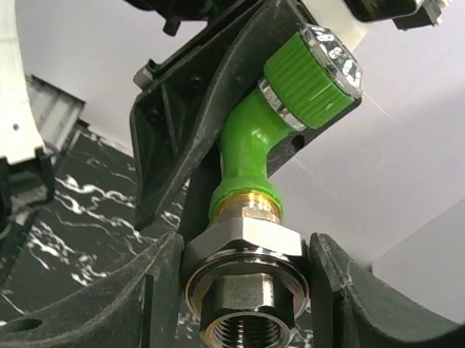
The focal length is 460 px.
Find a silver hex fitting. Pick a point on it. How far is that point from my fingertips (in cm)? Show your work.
Where the fingertips would meet: at (245, 243), depth ≈ 14.9 cm
Silver hex fitting: at (245, 257), depth ≈ 12.9 cm
Forward = object depth - fingertip depth = 12.9 - 14.9 = -2.0 cm
Right of the fingertips ≈ 0.1 cm
Down from the fingertips ≈ 0.2 cm
Total distance = sqrt(forward^2 + right^2 + down^2) = sqrt((-2.0)^2 + 0.1^2 + 0.2^2) = 2.0 cm
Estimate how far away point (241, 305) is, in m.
0.124
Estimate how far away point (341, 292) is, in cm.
9.6
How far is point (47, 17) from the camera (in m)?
0.708
